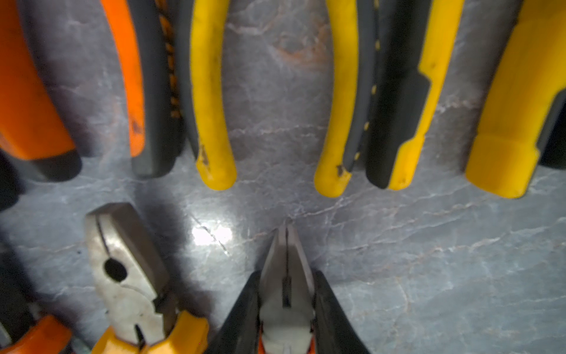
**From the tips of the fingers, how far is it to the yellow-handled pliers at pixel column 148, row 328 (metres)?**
It's 0.061 metres.

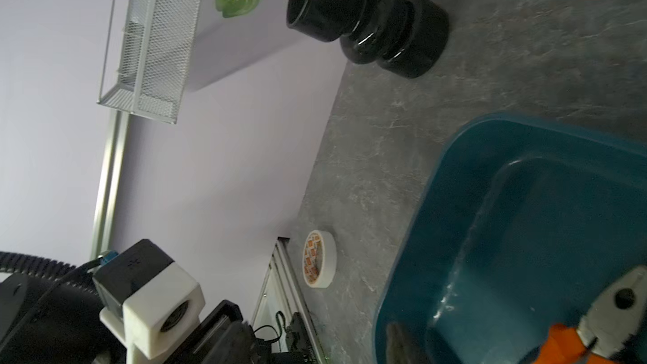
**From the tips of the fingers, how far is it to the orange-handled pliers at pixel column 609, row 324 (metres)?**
It's 0.205 metres.

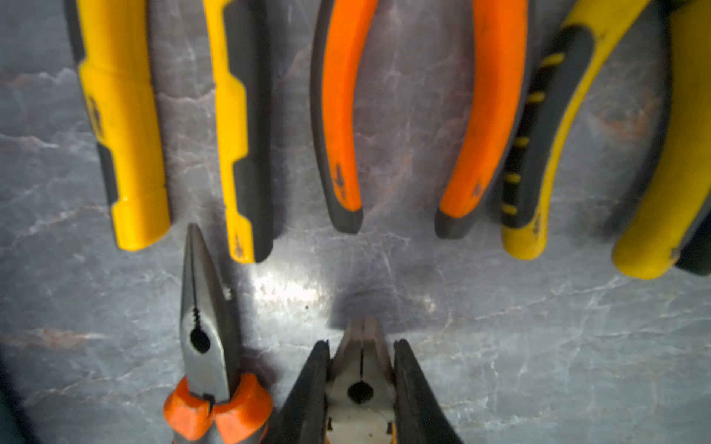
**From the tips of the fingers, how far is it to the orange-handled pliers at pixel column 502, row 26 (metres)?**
It's 0.105 metres.

